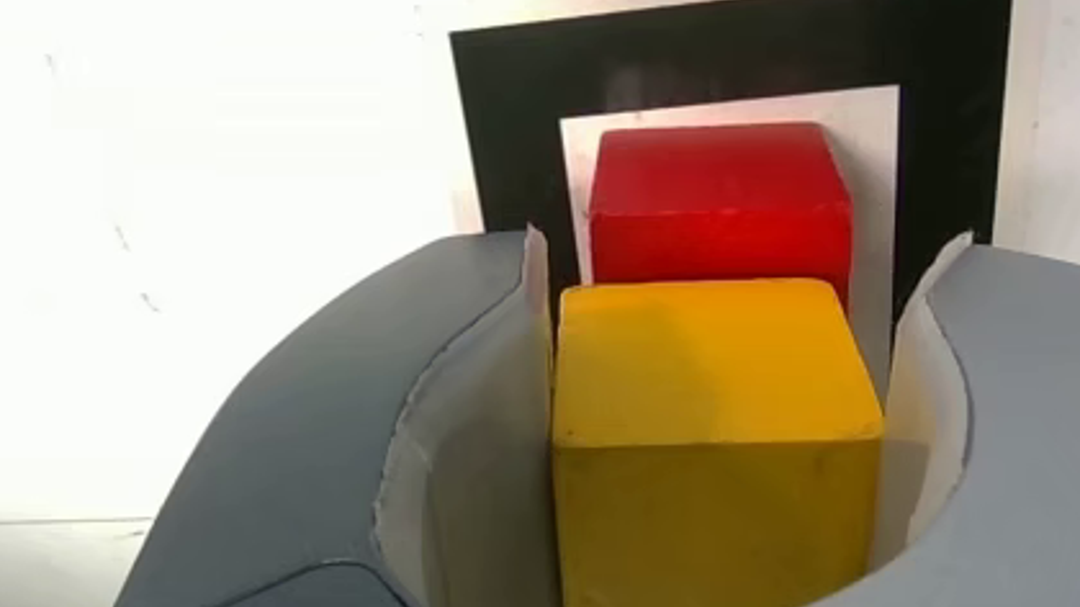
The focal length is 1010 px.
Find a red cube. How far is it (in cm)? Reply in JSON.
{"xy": [723, 214], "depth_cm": 15.3}
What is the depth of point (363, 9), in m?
0.182
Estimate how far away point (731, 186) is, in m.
0.160
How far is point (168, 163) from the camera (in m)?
0.202
